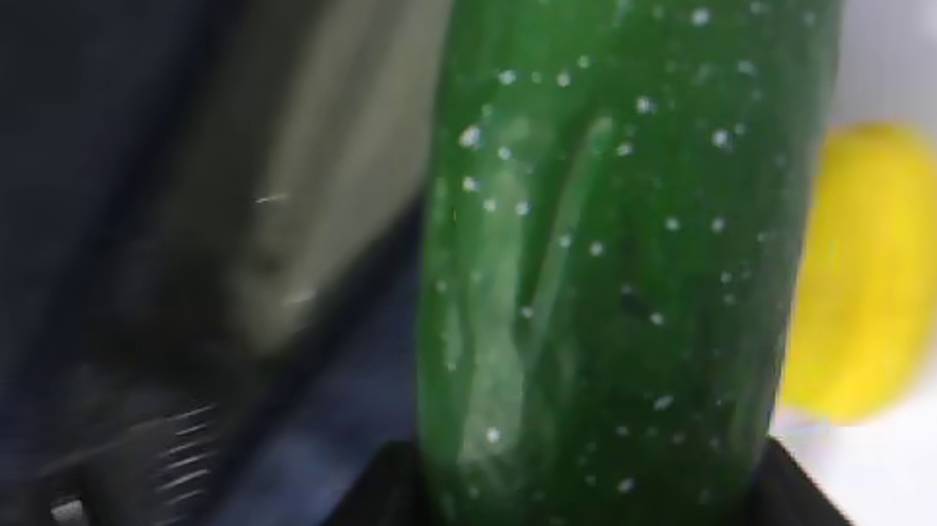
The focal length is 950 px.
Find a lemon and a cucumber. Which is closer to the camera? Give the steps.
Lemon: pixel (885, 226), depth ≈ 20.9 cm
Cucumber: pixel (639, 71), depth ≈ 8.8 cm
Comparison: 8.8 < 20.9
Closer to the camera: cucumber
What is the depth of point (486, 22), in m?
0.093
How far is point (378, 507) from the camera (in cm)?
9.6
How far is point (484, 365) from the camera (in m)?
0.094
